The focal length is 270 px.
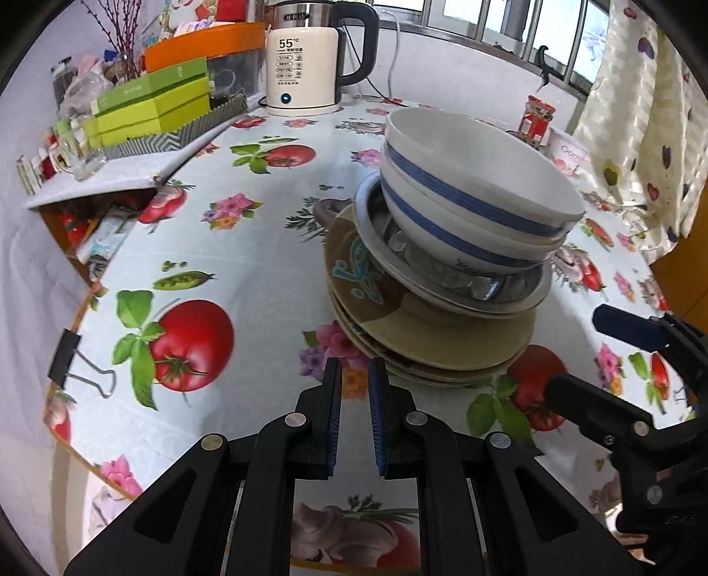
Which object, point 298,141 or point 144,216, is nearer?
point 144,216

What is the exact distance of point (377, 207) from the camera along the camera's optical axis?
15.3 cm

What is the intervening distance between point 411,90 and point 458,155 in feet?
1.977

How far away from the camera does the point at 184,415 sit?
0.127 meters

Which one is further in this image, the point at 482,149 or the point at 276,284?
the point at 276,284

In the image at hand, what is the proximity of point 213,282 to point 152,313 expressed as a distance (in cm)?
5.4

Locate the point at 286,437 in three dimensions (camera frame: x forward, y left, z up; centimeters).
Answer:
(7.0, 1.9, -4.1)

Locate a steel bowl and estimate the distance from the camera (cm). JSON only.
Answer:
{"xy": [465, 284], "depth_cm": 12.7}

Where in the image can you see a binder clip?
(67,355)

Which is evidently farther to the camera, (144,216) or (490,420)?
(144,216)

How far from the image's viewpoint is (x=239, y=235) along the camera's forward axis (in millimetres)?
212

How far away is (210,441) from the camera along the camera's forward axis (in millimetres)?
64

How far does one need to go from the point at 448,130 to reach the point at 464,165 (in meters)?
0.025

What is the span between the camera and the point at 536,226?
0.083 metres

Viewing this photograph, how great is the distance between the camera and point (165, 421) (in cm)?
12.3

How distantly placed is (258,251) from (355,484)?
0.175 m

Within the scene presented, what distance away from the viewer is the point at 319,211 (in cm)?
23.6

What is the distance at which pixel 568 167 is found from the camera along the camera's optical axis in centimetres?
41.9

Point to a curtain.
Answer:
[642, 111]

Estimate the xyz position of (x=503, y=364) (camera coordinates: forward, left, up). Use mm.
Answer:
(133, -85, -37)
